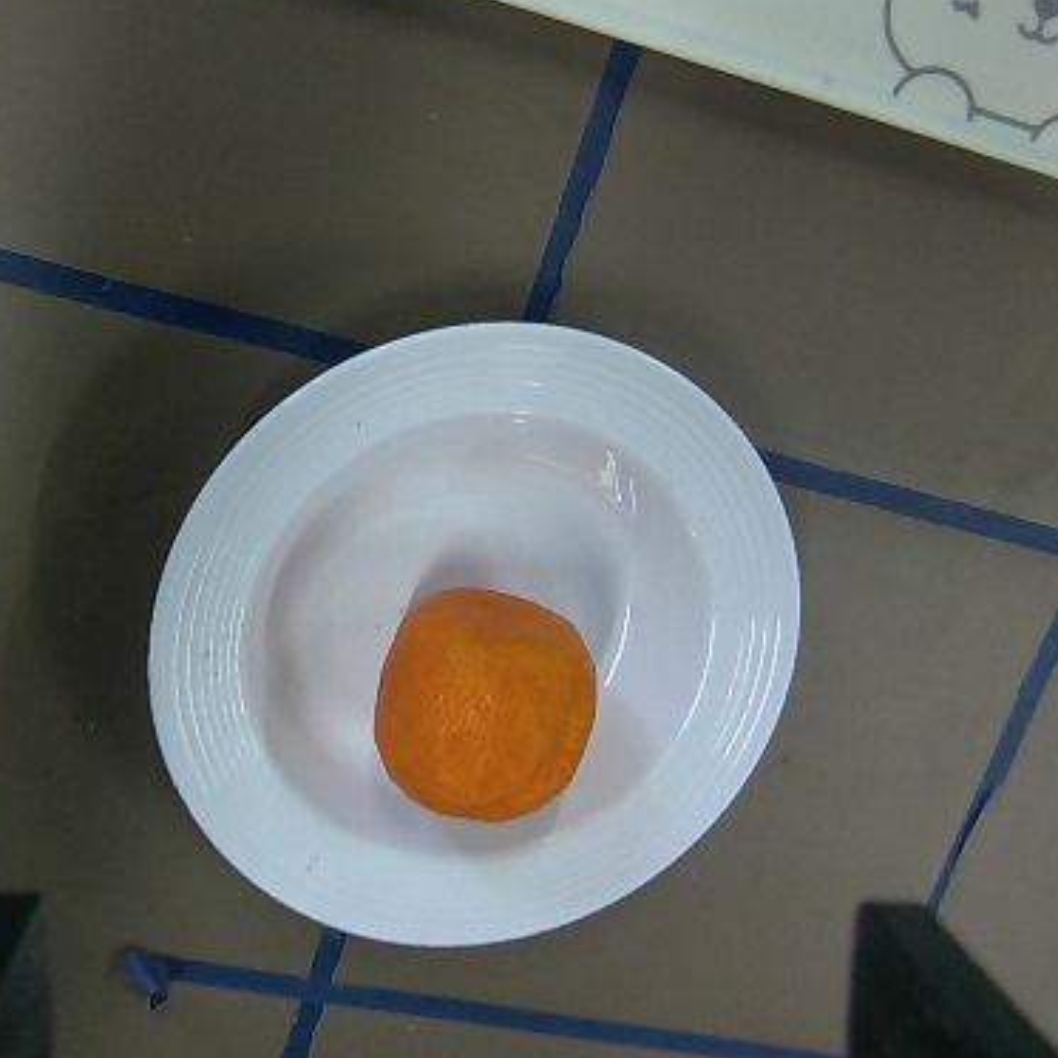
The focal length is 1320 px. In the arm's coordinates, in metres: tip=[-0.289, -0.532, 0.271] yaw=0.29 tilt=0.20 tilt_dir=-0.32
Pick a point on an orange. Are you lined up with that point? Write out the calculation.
Orange: pixel (483, 716)
Going straight down, the gripper lands at: (244, 478)
Offset right in the image ≈ 0.068 m
Offset up in the image ≈ -0.073 m
Image right, in the arm's axes = (cos(yaw), sin(yaw)) = (cos(0.29), sin(0.29)) = (0.958, 0.286)
Image up, in the arm's axes = (-sin(yaw), cos(yaw)) = (-0.286, 0.958)
Move = offset right × image right + offset up × image up = 0.068 × (0.958, 0.286) + (-0.073) × (-0.286, 0.958) = (0.086, -0.050) m
New position = tip + move = (-0.289, -0.532) + (0.086, -0.050) = (-0.203, -0.582) m
Length of the move = √(0.086² + (-0.050)²) = 0.099 m
Lined up (within 0.02 m)? 0.099 ≥ 0.02, so no
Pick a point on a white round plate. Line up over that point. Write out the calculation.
White round plate: pixel (546, 466)
Going straight down, the gripper lands at: (244, 478)
Offset right in the image ≈ 0.102 m
Offset up in the image ≈ -0.007 m
Image right, in the arm's axes = (cos(yaw), sin(yaw)) = (cos(0.29), sin(0.29)) = (0.958, 0.286)
Image up, in the arm's axes = (-sin(yaw), cos(yaw)) = (-0.286, 0.958)
Move = offset right × image right + offset up × image up = 0.102 × (0.958, 0.286) + (-0.007) × (-0.286, 0.958) = (0.100, 0.022) m
New position = tip + move = (-0.289, -0.532) + (0.100, 0.022) = (-0.189, -0.510) m
Length of the move = √(0.100² + 0.022²) = 0.102 m
Lined up before the move (within 0.02 m)? 0.102 ≥ 0.02, so no
